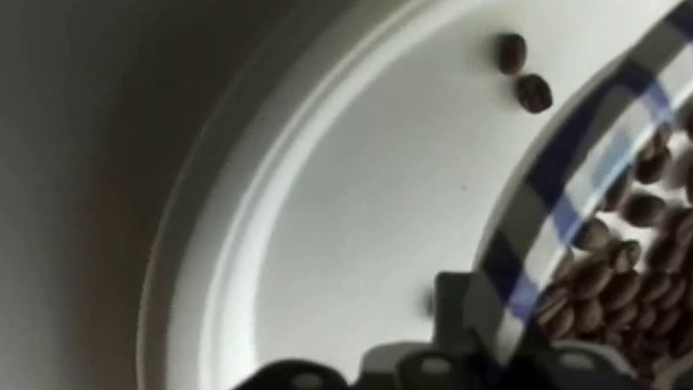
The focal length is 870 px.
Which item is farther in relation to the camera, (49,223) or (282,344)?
(282,344)

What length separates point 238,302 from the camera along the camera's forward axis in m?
0.208

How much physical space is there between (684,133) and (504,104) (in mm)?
47

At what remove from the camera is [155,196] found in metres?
0.193

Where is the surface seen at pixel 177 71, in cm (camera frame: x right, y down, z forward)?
(-3.6, -2.6, 18.3)

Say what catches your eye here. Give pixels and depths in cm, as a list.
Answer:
- plate (213, 268): 19.3 cm

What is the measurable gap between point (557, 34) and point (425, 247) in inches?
2.43

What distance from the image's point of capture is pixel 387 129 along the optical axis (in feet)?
0.681

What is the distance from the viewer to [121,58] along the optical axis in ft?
0.582

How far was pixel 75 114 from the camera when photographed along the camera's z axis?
0.179 metres

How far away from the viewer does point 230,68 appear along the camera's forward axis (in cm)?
18.8

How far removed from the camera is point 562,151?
5.19 inches

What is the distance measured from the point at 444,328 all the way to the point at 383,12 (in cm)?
7.3

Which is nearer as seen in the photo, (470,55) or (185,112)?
(185,112)

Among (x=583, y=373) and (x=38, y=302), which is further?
(x=38, y=302)

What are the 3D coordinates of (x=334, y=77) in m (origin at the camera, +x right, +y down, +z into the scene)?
(-0.003, -0.025, 0.188)

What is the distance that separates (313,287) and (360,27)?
0.069 m

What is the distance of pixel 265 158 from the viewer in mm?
189
